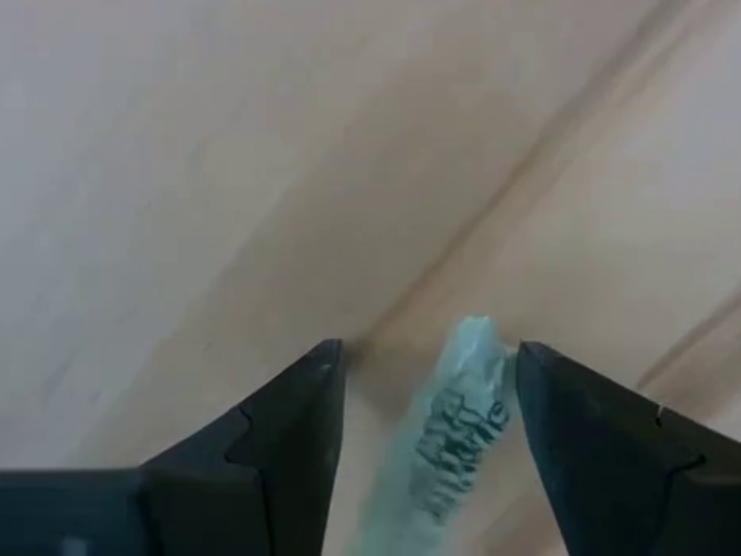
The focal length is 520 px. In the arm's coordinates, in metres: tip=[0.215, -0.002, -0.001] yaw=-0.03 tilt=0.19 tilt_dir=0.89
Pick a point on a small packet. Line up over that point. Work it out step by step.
Small packet: pixel (451, 427)
Where the gripper would land: (433, 362)
Error right in the image ≈ 0.004 m
Error up in the image ≈ -0.016 m
Image right, in the arm's axes = (cos(yaw), sin(yaw)) = (cos(-0.03), sin(-0.03)) = (1.000, -0.030)
Image up, in the arm's axes = (-sin(yaw), cos(yaw)) = (0.030, 1.000)
Move = error right · image right + error up · image up = 0.004 · (1.000, -0.030) + (-0.016) · (0.030, 1.000) = (0.004, -0.016) m
Target = tip + move = (0.215, -0.002) + (0.004, -0.016) = (0.219, -0.018) m
Distance to move = √(0.004² + (-0.016)²) = 0.016 m
Already lined up (within 0.02 m)? 0.016 < 0.02, so yes
